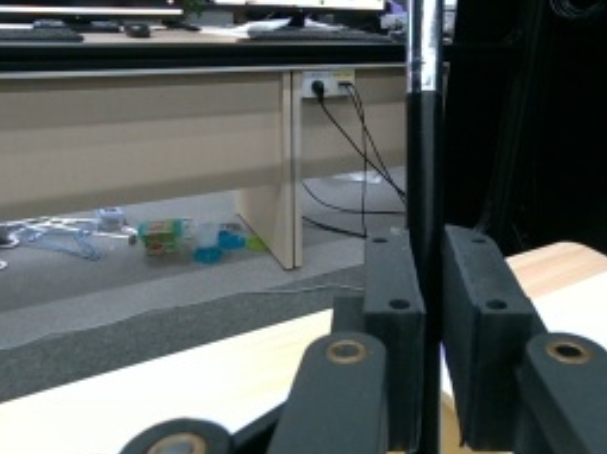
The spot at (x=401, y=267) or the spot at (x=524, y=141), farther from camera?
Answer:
The spot at (x=524, y=141).
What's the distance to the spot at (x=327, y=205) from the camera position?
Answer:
224.7cm.
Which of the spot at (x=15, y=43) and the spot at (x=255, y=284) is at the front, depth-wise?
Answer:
The spot at (x=15, y=43).
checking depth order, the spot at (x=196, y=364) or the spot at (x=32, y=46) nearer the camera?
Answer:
The spot at (x=196, y=364).
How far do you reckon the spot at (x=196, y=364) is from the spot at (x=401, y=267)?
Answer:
35.8cm.
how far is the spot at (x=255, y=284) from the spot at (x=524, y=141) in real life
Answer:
94.7cm.
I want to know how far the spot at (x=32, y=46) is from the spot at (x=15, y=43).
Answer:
2.1cm.
